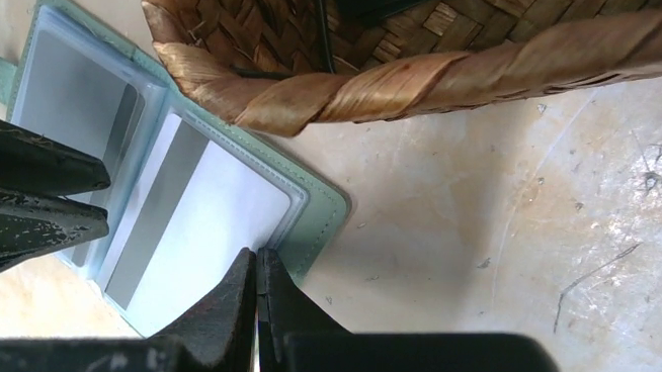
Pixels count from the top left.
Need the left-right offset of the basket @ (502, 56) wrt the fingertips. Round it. Right: 1 in.
